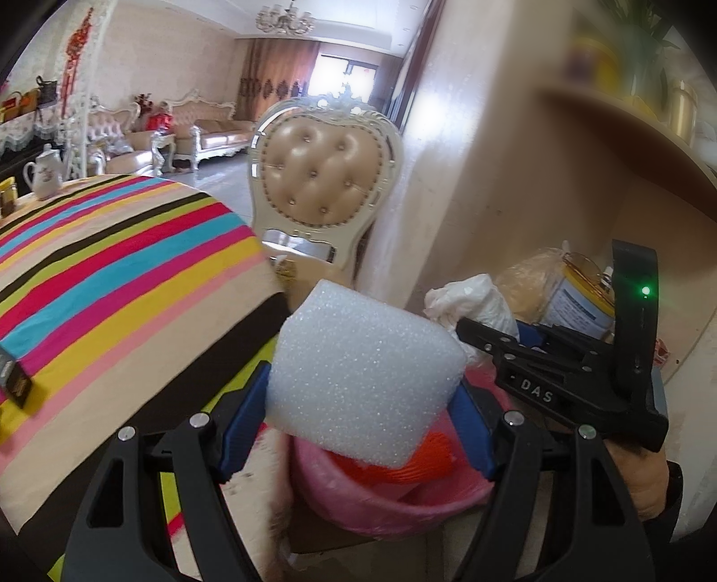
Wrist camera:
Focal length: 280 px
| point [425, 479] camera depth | 0.28 m |
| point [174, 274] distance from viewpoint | 0.31 m |
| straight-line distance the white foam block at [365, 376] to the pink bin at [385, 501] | 0.14 m |
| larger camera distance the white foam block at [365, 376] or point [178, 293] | Point [178, 293] |
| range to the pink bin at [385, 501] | 0.15 m |
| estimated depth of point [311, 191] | 0.88 m |
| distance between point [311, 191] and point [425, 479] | 0.87 m |
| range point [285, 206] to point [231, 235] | 0.56 m |
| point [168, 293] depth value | 0.28 m |
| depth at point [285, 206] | 0.94 m |
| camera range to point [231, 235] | 0.43 m |
